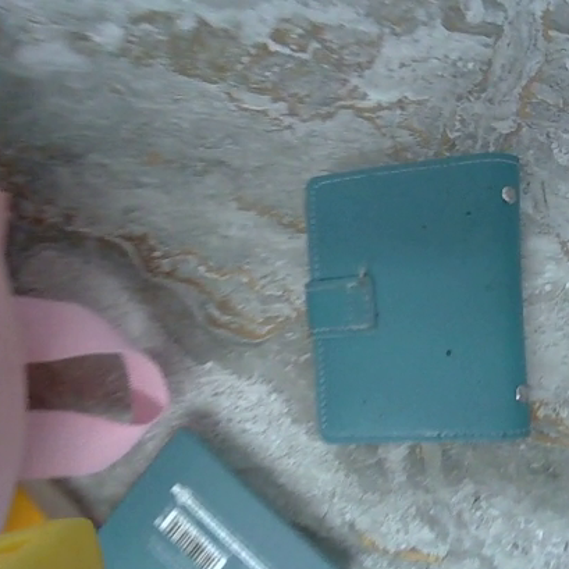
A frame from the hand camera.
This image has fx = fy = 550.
the small teal clasp notebook at column 416, row 299 lateral position vs fingertips ... Right by 1.8 cm
